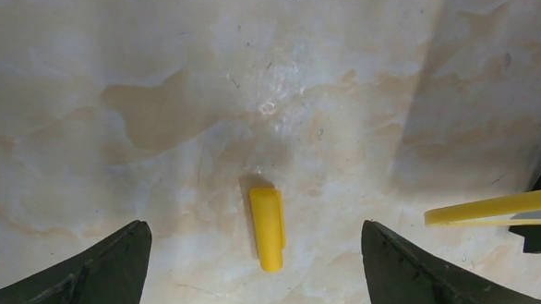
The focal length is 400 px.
the yellow-capped marker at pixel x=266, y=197 lateral offset from jaws (centimetres)	right: 0.5
the yellow-capped marker offset from the gripper tips along pointing direction (centimetres)	2.1
